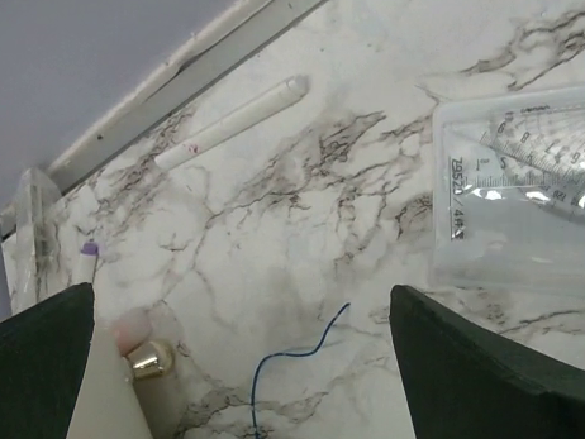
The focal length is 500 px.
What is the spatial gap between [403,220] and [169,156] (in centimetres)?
16.7

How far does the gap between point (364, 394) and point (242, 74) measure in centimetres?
19.6

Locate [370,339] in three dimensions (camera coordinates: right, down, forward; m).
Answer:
(0.039, 0.061, 0.251)

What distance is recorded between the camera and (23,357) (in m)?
0.100

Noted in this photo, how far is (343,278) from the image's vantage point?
0.261 meters

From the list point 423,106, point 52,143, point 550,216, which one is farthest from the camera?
point 52,143

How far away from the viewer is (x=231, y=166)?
308mm

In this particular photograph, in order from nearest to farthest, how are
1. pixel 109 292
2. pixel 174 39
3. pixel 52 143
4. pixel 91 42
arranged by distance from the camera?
pixel 91 42, pixel 174 39, pixel 109 292, pixel 52 143

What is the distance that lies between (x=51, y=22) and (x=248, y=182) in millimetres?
147

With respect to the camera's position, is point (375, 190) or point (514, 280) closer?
point (514, 280)

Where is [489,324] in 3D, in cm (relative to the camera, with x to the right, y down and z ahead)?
(8.5, 4.6, 21.8)

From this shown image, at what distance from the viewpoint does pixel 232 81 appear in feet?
1.009

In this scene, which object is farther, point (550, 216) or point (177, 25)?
point (177, 25)

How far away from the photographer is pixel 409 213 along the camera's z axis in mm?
240

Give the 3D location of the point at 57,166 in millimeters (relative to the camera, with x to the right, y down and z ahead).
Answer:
(-222, -50, 457)

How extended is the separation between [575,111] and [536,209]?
4.0 centimetres

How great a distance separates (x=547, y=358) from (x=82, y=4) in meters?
0.287

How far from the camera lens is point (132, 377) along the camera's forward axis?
31.4 centimetres

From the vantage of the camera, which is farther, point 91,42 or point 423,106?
point 91,42

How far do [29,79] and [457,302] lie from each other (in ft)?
0.987

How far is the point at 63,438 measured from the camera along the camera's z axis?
12.0cm

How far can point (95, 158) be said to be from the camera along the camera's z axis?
409 mm

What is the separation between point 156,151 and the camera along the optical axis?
0.352m
